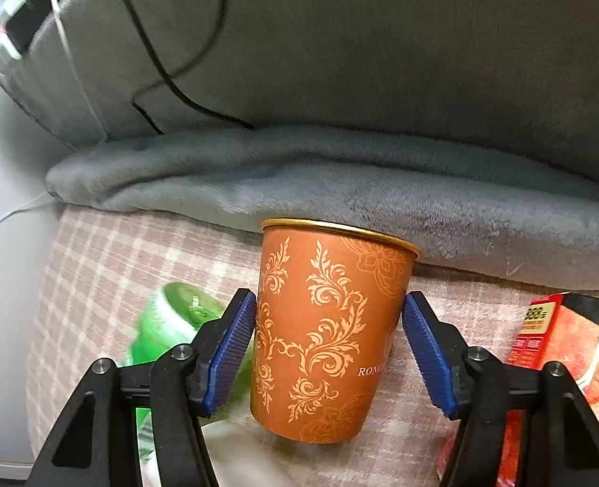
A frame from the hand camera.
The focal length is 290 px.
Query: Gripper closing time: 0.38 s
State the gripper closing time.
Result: The gripper closing time is 0.38 s.
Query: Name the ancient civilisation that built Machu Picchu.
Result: The Inca
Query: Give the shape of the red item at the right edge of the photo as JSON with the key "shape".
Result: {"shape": "box-like"}
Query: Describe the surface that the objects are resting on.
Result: The objects are resting on a checked fabric surface in brown and white tones.
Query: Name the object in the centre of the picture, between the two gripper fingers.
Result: An orange patterned cup
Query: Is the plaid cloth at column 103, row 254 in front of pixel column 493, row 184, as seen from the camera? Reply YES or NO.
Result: NO.
